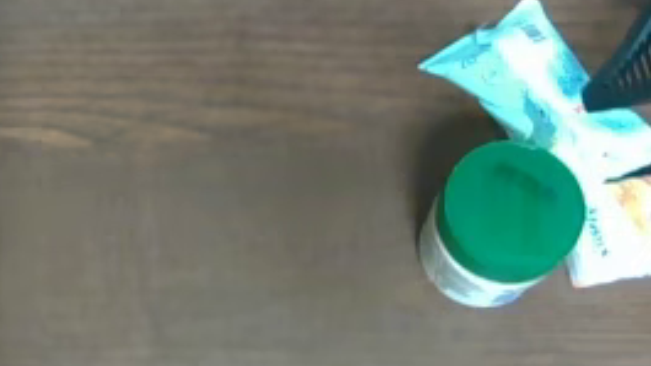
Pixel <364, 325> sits 45 cm from the camera.
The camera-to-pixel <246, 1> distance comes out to 52 cm.
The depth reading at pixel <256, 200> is 47 cm.
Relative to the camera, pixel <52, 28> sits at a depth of 51 cm.
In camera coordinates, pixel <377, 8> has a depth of 52 cm.
